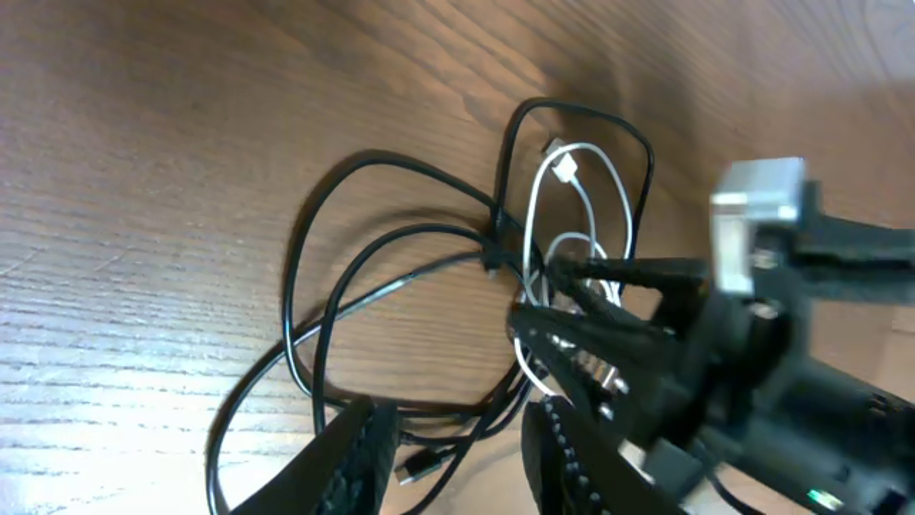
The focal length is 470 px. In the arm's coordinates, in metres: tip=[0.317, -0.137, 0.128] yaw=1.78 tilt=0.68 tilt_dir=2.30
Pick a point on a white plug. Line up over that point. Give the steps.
White plug: pixel (564, 165)
Spot straight below the gripper: (282, 296)
Offset right in the picture: about 0.169 m
Offset up in the picture: about 0.064 m
Picture right, in the arm's axes = (cos(yaw), sin(yaw)) = (cos(1.78), sin(1.78)) = (-0.208, 0.978)
Picture up, in the arm's axes = (-sin(yaw), cos(yaw)) = (-0.978, -0.208)
Move = offset right * picture right + offset up * picture up = 0.169 * (-0.208, 0.978) + 0.064 * (-0.978, -0.208) = (-0.098, 0.152) m
New position = tip + move = (0.317, -0.137) + (-0.098, 0.152) = (0.219, 0.015) m
Distance to move = sqrt((-0.098)^2 + 0.152^2) = 0.181 m
Lined up already (within 0.02 m)? 0.181 >= 0.02, so no
